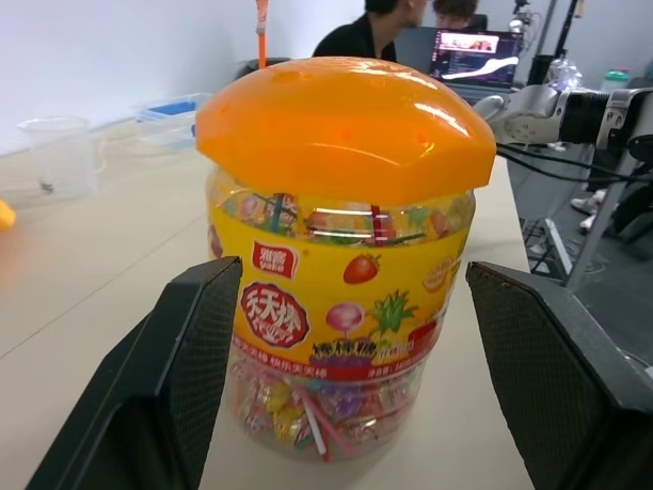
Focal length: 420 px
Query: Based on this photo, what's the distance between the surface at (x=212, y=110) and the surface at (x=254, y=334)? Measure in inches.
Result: 3.4
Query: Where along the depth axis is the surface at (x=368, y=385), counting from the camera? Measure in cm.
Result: 18.6
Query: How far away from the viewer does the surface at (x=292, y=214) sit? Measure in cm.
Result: 14.1
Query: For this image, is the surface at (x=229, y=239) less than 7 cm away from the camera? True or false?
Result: false
